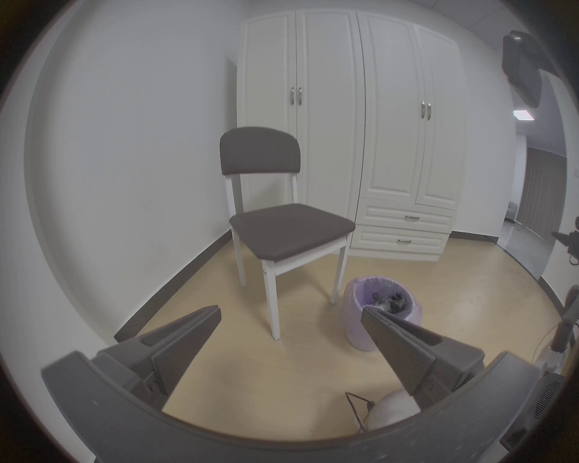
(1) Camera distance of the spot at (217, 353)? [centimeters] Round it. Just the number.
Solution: 49
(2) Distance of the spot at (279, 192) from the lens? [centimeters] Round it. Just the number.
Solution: 101
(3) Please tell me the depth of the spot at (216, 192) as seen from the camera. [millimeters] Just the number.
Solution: 1098
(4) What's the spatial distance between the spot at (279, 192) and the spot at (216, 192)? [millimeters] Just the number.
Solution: 495
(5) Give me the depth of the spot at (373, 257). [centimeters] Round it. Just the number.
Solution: 109
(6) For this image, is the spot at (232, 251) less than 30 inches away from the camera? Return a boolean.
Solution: False
